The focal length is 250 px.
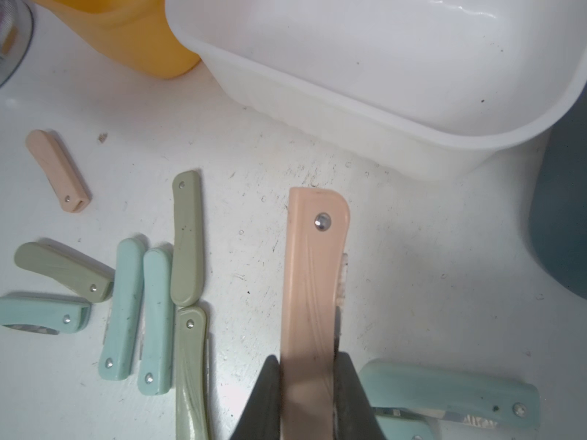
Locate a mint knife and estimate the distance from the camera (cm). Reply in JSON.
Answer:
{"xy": [448, 389], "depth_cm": 14.3}

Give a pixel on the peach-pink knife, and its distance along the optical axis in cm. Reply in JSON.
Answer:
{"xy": [315, 290], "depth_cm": 8.0}

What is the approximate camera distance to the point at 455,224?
0.17 m

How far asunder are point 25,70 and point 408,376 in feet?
1.50

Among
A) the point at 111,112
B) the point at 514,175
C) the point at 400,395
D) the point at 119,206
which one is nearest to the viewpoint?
the point at 400,395

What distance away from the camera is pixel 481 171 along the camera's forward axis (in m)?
0.18

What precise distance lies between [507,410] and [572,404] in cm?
3.8

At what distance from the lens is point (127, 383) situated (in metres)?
0.17

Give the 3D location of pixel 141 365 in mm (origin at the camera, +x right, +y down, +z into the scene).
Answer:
(-108, 96, 167)

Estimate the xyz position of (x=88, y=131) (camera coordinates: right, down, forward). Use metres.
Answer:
(-0.200, -0.080, 0.233)

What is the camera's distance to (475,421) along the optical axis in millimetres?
139

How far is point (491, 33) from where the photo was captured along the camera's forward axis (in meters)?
0.19

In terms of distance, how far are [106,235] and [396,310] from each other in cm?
23.4

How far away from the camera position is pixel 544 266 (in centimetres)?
15.8

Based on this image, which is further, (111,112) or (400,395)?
(111,112)

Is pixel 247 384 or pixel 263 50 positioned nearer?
pixel 247 384

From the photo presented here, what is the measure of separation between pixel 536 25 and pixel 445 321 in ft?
0.61

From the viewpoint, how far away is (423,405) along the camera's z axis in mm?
142

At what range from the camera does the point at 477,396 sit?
0.14 metres
